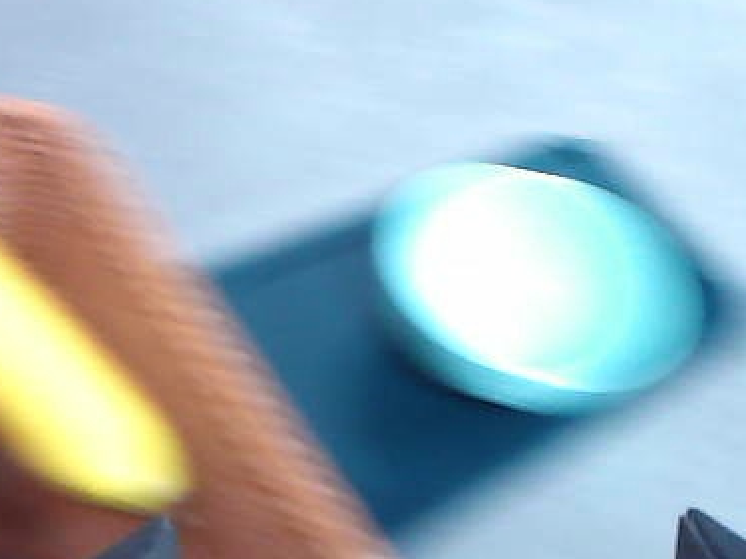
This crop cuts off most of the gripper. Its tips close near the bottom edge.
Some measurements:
Prompt: Along the approach direction, how far is the bowl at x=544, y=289 past the fingertips?
Options: 0.30 m | 0.17 m
Response: 0.30 m

Prompt: Where's the bowl relative to the claw, left or right?
Options: left | right
Response: right

